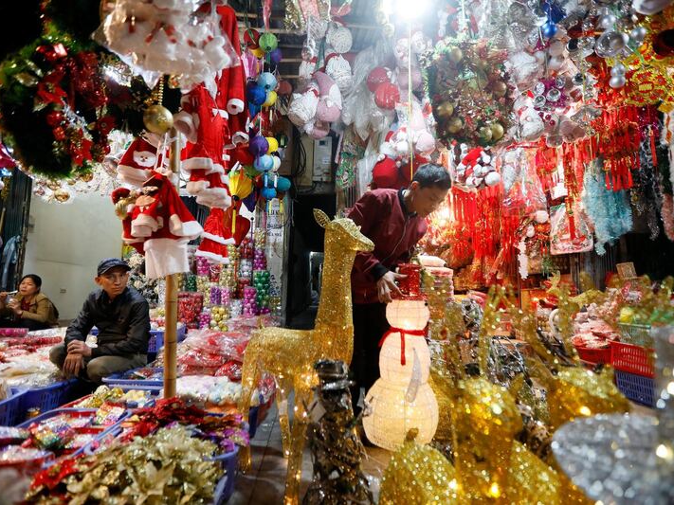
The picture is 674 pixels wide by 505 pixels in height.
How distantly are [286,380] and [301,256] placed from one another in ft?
27.9

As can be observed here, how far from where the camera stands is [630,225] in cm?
406

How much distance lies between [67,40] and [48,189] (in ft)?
9.89

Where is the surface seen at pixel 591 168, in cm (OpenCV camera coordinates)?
(304, -101, 416)

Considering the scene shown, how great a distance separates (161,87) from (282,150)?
3.92 m

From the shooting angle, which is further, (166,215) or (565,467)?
(166,215)

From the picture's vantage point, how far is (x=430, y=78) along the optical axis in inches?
116

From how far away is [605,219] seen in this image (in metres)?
4.14

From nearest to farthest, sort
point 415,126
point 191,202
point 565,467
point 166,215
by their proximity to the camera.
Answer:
1. point 565,467
2. point 166,215
3. point 415,126
4. point 191,202

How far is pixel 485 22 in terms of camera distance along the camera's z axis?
276cm

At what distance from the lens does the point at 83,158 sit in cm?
152

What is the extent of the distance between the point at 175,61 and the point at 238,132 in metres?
1.19

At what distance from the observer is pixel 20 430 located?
143 cm

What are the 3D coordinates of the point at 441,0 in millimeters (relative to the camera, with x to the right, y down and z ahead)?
(942, -2281, 3155)

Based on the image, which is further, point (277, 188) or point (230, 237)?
point (277, 188)

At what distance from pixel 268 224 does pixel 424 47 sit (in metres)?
3.95

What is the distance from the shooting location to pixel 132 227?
1468 mm

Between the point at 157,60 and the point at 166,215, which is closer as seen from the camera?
the point at 157,60

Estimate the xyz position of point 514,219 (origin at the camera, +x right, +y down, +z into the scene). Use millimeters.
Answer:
(2724, -510, 5354)

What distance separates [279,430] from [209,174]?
1.65 m

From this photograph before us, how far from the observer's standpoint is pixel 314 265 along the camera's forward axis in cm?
1548

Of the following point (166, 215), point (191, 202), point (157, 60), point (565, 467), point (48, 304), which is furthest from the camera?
point (191, 202)

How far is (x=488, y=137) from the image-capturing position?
297 centimetres
